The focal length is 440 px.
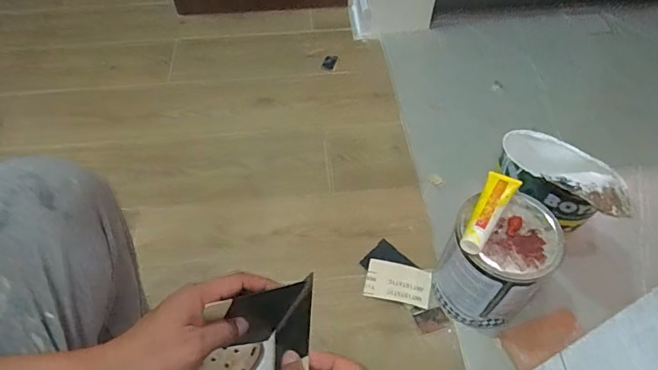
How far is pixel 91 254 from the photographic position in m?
0.41

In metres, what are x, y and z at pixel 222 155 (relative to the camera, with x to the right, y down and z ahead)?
(-0.258, -0.071, 1.063)

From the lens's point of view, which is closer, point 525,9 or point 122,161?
point 122,161

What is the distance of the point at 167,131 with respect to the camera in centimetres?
112.0

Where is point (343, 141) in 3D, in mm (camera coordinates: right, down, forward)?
(35, -110, 1097)

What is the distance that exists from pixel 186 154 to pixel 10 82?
0.67m

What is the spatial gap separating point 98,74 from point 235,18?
0.46 m

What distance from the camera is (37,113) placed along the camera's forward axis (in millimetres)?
1220

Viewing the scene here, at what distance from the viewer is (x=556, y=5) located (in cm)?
134.4

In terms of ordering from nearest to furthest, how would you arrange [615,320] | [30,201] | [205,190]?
[615,320], [30,201], [205,190]

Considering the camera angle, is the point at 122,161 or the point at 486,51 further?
the point at 486,51

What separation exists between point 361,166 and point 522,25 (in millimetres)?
703

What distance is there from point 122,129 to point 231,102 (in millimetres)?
286

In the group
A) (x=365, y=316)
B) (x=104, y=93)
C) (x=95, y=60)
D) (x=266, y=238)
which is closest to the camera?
(x=365, y=316)

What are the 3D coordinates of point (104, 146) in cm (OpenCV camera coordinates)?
(-56.5, -9.8, 110.0)

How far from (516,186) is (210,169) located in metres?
0.67

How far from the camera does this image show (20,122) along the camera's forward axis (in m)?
1.19

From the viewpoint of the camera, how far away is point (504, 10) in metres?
1.32

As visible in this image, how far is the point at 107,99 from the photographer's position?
1.23 metres

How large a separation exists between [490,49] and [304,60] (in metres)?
0.56

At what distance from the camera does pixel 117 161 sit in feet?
3.44

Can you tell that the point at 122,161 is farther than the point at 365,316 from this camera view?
Yes

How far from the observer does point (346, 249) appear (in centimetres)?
88.8
